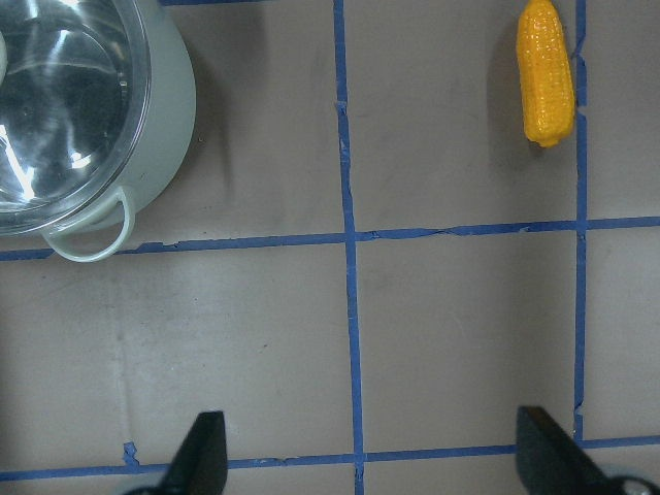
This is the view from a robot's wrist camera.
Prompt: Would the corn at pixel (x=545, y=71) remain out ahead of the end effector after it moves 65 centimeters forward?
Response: No

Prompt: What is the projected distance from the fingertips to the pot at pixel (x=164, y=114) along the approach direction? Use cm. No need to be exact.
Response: ~22 centimeters

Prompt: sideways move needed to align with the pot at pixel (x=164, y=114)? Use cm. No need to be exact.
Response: Left by 14 centimeters

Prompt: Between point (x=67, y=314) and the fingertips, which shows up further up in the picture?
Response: Point (x=67, y=314)

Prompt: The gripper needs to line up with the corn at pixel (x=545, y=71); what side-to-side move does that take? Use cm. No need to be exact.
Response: Right by 18 centimeters

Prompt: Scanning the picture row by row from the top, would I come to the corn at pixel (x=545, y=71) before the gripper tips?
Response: Yes

